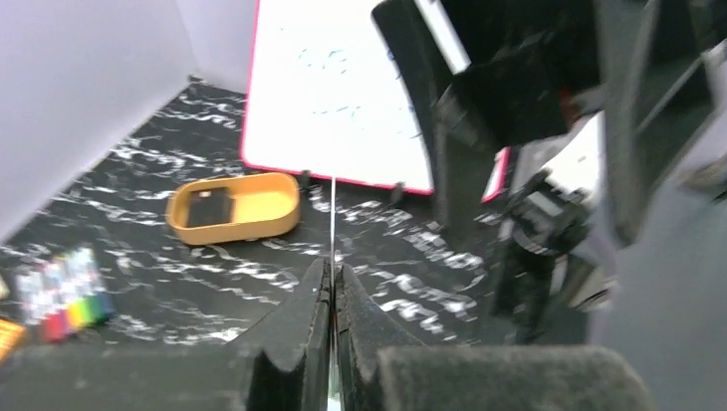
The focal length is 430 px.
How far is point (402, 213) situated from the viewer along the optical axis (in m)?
0.68

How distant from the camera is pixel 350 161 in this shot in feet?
2.25

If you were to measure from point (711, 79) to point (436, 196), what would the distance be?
11.1 cm

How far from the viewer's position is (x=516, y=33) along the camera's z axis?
19.8cm

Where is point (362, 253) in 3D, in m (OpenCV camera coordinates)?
(-0.003, 0.069, 0.622)

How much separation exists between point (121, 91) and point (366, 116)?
1.625 ft

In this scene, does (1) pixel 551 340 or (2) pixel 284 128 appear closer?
(1) pixel 551 340

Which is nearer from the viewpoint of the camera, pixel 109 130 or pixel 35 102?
pixel 35 102

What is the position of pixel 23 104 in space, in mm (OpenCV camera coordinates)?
(-529, -157, 639)

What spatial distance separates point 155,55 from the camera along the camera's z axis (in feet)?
2.83

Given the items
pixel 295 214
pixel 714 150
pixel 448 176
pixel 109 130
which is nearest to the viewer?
pixel 448 176

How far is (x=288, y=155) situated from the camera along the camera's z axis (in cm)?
70.6

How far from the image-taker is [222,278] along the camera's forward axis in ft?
1.94

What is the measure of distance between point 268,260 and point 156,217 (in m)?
0.21

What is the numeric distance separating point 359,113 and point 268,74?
16.7 centimetres

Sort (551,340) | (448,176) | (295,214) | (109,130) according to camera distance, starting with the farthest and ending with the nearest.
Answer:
1. (109,130)
2. (295,214)
3. (551,340)
4. (448,176)

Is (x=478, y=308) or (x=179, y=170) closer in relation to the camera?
(x=478, y=308)

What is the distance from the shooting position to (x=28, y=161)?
2.187 feet

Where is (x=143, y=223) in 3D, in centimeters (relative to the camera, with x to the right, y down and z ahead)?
(-34.8, 2.8, 66.0)

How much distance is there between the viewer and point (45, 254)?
2.025ft

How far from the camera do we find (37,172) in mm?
684

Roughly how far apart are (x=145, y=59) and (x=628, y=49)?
90.4 cm

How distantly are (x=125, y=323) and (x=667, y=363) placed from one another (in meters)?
0.67
